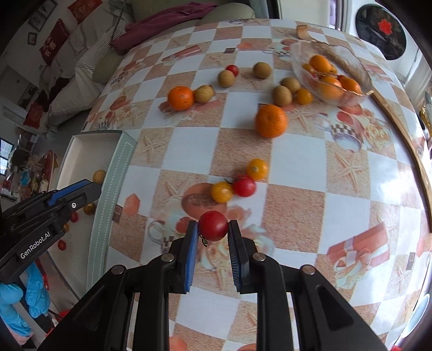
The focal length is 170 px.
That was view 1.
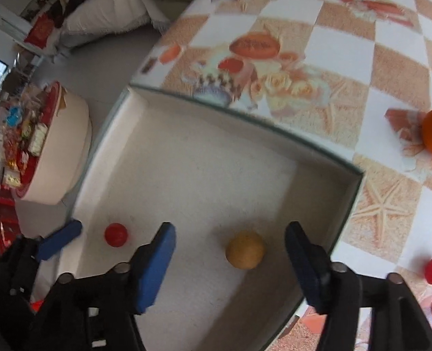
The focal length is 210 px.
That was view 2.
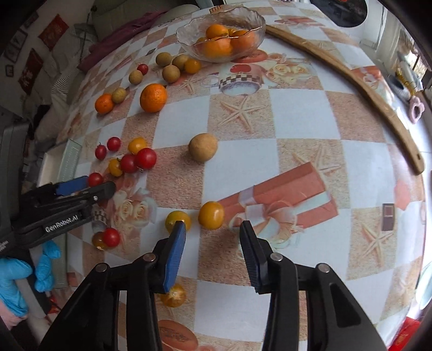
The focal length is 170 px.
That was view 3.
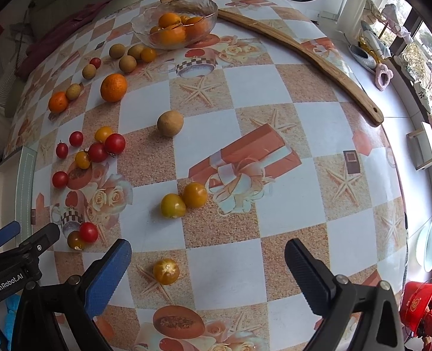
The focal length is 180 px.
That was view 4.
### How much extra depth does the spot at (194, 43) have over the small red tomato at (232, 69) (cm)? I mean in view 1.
7.9 cm

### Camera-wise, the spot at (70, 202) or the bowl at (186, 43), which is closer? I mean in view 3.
the spot at (70, 202)

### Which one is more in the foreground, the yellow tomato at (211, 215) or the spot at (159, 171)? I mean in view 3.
the yellow tomato at (211, 215)

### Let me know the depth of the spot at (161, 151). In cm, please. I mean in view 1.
21.4 cm

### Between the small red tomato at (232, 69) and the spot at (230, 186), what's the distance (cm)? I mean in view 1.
17.4 cm

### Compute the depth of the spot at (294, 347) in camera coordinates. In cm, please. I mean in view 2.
11.0 cm

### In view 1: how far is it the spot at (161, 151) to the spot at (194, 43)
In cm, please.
29.0 cm

